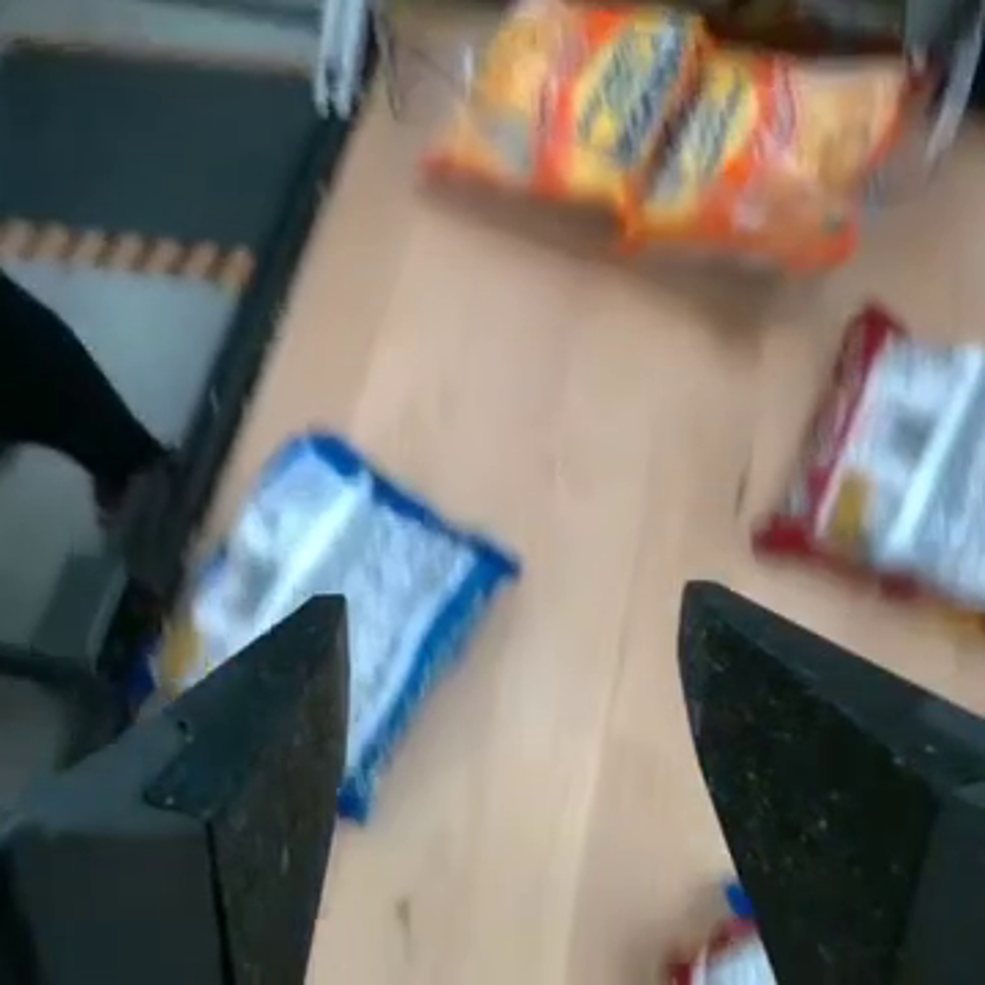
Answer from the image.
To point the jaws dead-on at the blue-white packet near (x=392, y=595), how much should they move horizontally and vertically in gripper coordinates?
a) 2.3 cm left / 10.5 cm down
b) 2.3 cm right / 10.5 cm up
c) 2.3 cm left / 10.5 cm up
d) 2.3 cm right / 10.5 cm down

a

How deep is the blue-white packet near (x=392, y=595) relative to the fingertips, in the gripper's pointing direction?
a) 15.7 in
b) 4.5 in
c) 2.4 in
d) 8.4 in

d

